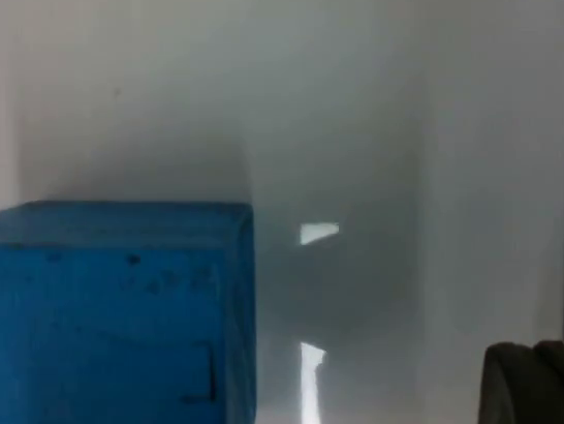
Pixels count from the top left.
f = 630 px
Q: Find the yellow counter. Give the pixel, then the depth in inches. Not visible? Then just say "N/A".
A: N/A
